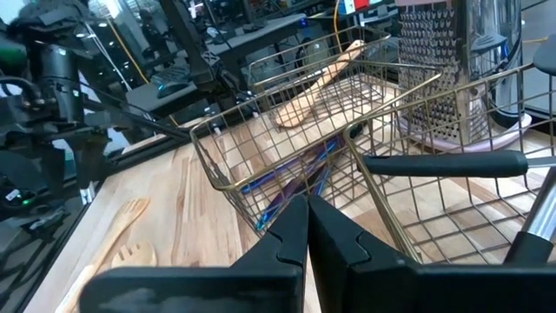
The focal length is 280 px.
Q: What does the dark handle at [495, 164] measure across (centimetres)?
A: About 1.7 centimetres, judging by the image.
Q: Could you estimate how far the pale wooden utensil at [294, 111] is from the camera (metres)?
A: 0.651 metres.
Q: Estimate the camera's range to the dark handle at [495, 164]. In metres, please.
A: Estimated at 0.198 metres.
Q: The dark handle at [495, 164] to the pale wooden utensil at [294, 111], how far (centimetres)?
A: They're about 48.3 centimetres apart.
